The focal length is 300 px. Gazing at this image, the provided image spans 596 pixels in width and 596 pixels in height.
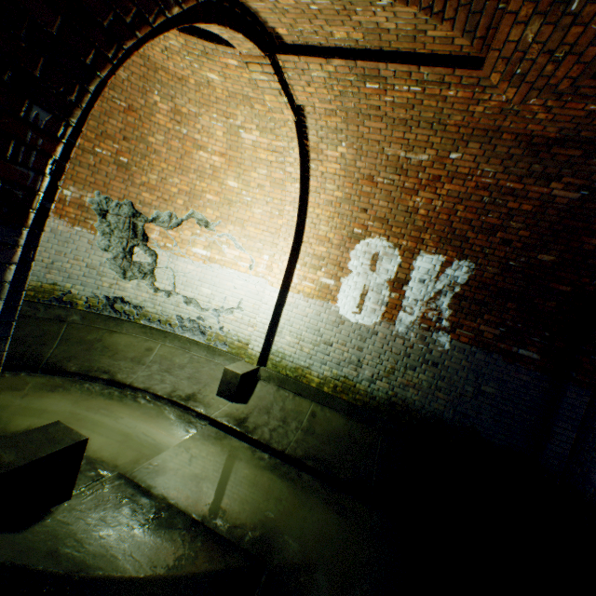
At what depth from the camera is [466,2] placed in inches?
86.7

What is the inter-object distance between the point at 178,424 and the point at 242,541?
201 centimetres

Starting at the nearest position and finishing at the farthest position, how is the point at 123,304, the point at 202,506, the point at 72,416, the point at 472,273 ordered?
the point at 202,506
the point at 72,416
the point at 472,273
the point at 123,304

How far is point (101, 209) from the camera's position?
569 cm

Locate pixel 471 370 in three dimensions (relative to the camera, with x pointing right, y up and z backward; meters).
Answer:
(2.87, -1.19, -4.92)

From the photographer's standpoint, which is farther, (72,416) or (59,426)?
(72,416)

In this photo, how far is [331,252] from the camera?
18.2ft

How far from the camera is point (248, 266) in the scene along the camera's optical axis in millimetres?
6055

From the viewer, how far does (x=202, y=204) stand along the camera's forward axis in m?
5.96

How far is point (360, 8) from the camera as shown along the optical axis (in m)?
2.35

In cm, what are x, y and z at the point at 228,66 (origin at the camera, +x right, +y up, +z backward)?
(-85, 285, -367)

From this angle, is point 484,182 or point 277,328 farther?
point 277,328

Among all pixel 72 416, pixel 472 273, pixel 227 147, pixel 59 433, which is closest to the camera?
pixel 59 433

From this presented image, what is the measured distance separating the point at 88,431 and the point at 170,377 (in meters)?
1.79

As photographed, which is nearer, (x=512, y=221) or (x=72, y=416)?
(x=72, y=416)

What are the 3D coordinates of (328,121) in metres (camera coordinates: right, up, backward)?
(0.43, 2.49, -4.21)

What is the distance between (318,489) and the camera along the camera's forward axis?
3852 mm

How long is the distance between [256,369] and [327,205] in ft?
10.9

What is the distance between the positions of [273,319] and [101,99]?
4.61m

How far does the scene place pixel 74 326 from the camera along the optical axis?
18.4 ft

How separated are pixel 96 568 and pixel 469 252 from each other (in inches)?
216

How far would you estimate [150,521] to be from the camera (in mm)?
2527

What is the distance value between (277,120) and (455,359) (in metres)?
4.79
